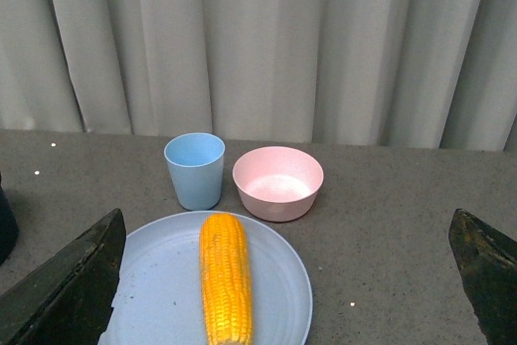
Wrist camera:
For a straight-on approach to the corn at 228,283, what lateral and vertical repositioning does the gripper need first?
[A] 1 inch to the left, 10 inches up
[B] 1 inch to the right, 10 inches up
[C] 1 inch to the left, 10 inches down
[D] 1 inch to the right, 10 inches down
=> [C] 1 inch to the left, 10 inches down
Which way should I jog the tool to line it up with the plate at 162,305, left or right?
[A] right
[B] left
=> [B] left
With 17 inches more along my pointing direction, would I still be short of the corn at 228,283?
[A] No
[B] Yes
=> [A] No
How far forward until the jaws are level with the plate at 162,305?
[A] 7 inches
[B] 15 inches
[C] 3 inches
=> [A] 7 inches
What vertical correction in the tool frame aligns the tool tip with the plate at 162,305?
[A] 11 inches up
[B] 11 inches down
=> [B] 11 inches down
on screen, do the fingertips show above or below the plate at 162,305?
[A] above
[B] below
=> [A] above
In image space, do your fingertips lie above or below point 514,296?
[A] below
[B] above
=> [B] above
